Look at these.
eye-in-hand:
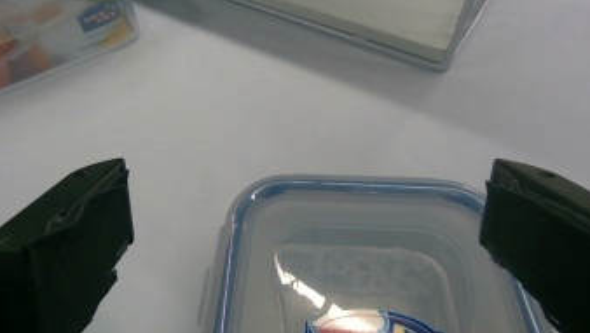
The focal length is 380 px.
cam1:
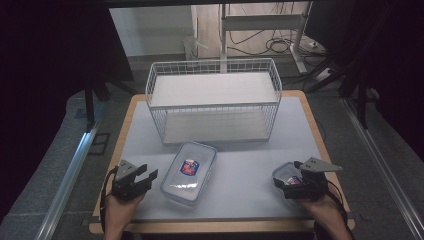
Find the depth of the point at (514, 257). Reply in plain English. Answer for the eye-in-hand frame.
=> Roughly 8.3 cm.
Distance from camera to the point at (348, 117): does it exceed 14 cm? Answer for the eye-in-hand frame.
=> yes
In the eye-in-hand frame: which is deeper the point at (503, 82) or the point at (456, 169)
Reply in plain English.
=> The point at (503, 82) is the more distant one.
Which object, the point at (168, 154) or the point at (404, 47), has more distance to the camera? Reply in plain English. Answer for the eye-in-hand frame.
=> The point at (404, 47) is the farther one.
